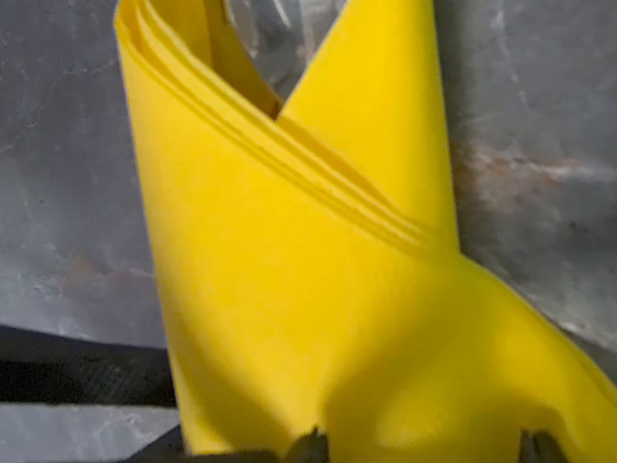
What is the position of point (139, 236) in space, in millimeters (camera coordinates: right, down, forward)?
(-42, 0, 168)

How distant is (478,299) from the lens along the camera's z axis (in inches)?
3.55

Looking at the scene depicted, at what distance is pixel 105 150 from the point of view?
0.557ft

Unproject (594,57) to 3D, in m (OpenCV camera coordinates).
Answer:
(0.040, -0.023, 0.074)

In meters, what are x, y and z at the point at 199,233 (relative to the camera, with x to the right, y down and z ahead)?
(-0.017, -0.001, 0.107)

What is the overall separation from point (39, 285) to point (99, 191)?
5.4cm

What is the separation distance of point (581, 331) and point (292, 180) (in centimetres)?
5.0

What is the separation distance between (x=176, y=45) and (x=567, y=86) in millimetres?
66

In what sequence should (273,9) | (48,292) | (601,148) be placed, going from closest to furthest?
(601,148) < (273,9) < (48,292)

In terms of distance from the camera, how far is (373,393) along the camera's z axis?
98mm

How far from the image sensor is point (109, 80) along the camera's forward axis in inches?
6.36

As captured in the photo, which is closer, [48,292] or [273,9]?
[273,9]

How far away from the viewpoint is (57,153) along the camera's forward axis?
0.189 m

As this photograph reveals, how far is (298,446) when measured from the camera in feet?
0.327

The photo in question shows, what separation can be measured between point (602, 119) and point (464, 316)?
0.035 m

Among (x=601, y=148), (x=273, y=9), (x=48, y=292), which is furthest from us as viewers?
(x=48, y=292)

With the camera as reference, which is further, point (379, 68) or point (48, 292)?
point (48, 292)

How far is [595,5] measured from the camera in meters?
0.072

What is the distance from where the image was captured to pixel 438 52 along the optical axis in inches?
3.60

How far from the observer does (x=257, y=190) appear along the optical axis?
0.325 ft

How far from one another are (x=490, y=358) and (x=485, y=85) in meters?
0.040

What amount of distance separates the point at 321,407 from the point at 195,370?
0.027 meters

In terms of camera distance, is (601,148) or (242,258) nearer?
(601,148)
